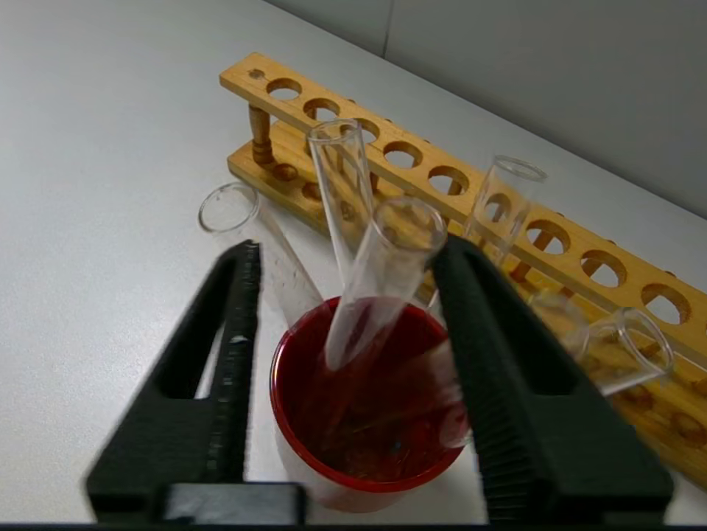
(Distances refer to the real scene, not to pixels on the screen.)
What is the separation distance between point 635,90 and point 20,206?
1.517ft

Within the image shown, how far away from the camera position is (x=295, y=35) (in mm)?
497

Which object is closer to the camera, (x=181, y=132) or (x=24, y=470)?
(x=24, y=470)

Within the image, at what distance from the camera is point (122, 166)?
1.177ft

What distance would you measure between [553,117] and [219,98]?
293 millimetres

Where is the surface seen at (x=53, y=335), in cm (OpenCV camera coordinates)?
(-18.0, 4.2, 27.1)

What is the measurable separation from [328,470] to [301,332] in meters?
0.056

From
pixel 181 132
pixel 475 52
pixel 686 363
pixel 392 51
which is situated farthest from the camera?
pixel 392 51

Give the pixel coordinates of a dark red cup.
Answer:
[350,458]

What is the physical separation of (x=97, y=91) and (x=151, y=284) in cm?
22.1

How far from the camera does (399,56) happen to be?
0.486 meters

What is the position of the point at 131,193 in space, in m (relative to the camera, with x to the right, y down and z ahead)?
(-0.166, -0.054, 0.344)

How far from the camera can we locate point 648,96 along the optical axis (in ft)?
1.242

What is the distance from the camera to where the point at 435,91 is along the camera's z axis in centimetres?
46.3

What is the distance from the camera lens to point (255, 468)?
246 mm

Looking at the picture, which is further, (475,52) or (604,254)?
(475,52)

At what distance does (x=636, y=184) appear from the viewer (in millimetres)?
424

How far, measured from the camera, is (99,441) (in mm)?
241
